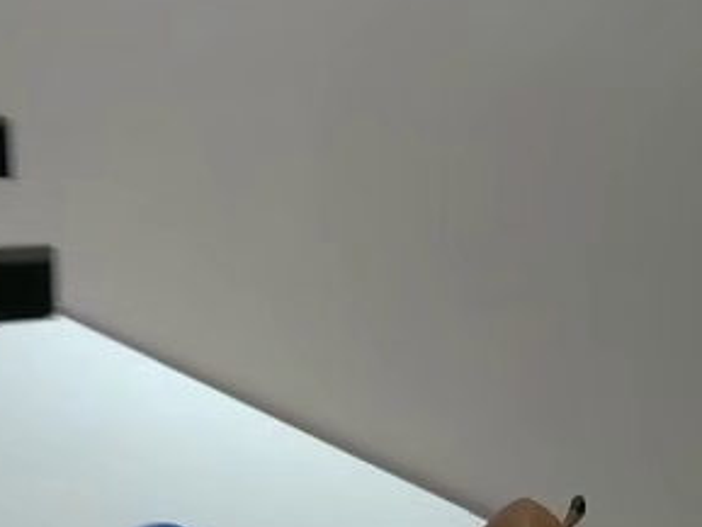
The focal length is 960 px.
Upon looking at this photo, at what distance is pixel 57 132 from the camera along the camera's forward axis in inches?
31.13

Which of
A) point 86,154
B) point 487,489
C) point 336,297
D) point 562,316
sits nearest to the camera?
point 562,316

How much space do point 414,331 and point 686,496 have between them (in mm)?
198

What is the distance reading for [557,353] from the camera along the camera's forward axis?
1.807 feet

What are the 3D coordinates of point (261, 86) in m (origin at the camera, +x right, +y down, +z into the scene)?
(-0.057, -0.115, 0.655)

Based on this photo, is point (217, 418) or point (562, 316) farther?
point (217, 418)

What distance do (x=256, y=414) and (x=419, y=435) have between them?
0.126 m

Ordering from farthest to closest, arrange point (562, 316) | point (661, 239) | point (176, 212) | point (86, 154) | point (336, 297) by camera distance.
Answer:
point (86, 154) > point (176, 212) > point (336, 297) > point (562, 316) > point (661, 239)

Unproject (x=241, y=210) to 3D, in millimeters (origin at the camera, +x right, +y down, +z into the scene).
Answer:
(-74, -36, 686)

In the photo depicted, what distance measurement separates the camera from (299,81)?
0.636m

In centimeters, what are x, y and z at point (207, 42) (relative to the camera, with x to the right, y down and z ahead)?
(-9.4, -14.7, 67.6)

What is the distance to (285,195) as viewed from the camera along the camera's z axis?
66.0cm

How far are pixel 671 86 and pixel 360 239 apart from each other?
0.739 ft

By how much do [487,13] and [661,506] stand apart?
29.7 cm

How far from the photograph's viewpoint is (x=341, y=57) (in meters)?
0.614

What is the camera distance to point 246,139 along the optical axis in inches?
26.44

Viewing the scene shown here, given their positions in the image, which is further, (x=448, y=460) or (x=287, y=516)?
(x=448, y=460)

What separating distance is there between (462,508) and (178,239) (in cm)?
29.0

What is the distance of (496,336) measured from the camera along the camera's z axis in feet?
1.886

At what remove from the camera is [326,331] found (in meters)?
0.658

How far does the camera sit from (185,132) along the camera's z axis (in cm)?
70.4

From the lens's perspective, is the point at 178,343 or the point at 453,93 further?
the point at 178,343

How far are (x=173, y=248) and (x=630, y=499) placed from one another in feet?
1.254
